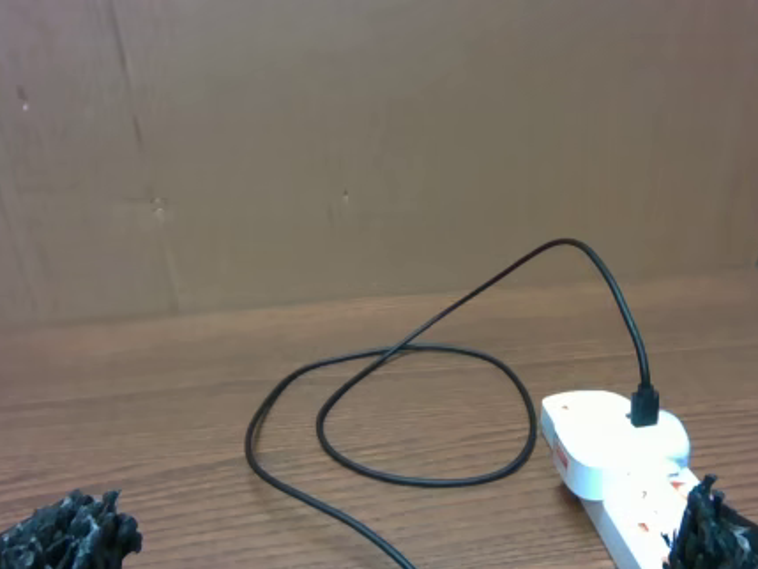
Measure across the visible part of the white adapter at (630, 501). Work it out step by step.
Actual span ≈ 5.9 cm
Edges: (594, 522), (687, 468)
Span in the image = √((687 - 594)² + (522 - 468)²) = 108 px
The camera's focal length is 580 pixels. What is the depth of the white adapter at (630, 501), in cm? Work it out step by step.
Distance = focal length · actual span / span in the image = 580 · 5.9 / 108 = 31.7 cm
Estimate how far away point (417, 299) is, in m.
0.627
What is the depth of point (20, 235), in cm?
58.1
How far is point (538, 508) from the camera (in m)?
0.341
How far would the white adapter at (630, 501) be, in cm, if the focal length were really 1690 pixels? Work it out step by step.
Distance = focal length · actual span / span in the image = 1690 · 5.9 / 108 = 92.3 cm
